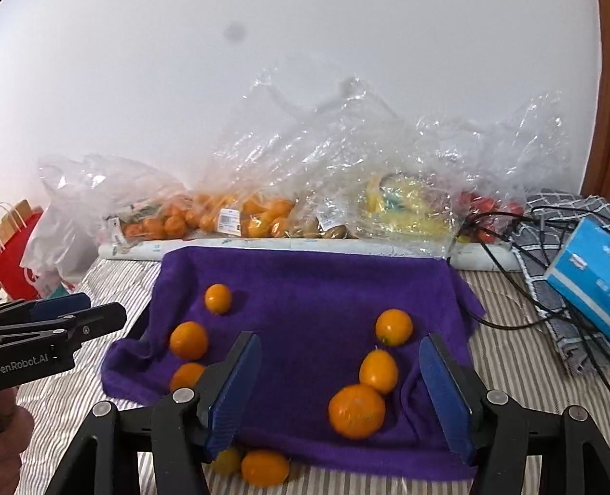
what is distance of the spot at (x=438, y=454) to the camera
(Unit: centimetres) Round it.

14

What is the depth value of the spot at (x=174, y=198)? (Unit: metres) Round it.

0.50

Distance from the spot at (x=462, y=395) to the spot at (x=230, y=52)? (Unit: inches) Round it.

19

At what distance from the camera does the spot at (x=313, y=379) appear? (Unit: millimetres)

245

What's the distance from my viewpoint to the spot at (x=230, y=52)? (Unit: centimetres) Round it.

38

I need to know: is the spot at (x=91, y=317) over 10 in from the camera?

no

